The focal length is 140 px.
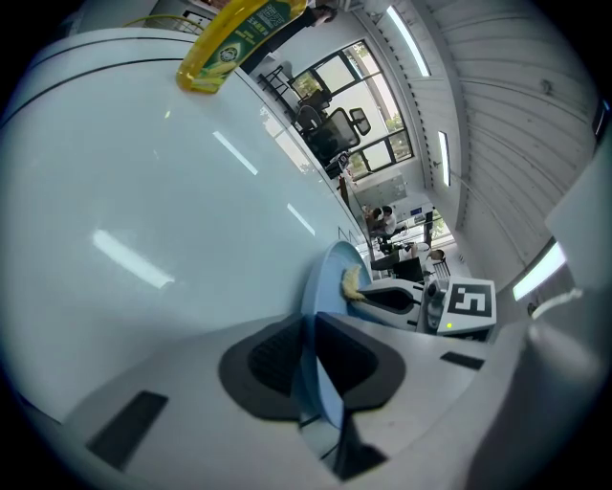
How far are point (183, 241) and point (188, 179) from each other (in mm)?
47

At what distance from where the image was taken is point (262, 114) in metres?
0.193

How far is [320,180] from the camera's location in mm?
324

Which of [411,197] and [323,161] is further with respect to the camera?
[411,197]

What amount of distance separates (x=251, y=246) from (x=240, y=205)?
0.038 metres

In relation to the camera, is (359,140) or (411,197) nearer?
(359,140)

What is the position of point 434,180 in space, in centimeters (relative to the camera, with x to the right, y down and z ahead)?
(400.3, -200.3, 340.5)

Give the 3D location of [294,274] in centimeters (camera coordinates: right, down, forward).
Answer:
(-1.3, 3.2, 15.2)

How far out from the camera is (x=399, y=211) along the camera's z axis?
4722 millimetres

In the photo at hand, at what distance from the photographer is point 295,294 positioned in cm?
14.4

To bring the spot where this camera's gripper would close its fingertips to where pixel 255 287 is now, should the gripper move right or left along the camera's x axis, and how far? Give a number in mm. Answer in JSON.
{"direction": "left", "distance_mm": 48}

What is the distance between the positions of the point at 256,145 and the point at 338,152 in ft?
6.213

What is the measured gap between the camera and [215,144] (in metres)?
0.107

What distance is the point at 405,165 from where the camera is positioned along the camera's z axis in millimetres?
3571

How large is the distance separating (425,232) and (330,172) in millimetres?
5488

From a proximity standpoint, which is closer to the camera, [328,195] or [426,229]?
[328,195]

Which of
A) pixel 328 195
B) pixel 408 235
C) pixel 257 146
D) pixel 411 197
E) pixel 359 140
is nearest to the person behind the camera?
pixel 257 146

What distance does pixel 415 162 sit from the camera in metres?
3.432

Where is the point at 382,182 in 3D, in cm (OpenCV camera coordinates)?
(226.3, -183.9, 378.5)

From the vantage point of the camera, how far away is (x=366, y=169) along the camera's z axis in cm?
416.5

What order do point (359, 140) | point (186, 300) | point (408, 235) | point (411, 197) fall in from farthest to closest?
point (408, 235)
point (411, 197)
point (359, 140)
point (186, 300)

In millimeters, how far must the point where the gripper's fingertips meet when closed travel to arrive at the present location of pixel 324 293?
68

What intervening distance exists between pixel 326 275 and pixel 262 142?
0.673 feet

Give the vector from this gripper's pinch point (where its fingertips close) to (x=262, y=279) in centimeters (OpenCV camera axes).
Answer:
(-4.5, -2.3, 0.7)

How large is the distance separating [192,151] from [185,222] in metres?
0.063

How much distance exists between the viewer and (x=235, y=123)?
0.135 meters

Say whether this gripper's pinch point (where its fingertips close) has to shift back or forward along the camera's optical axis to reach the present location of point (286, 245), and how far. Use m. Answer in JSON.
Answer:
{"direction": "forward", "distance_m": 0.046}
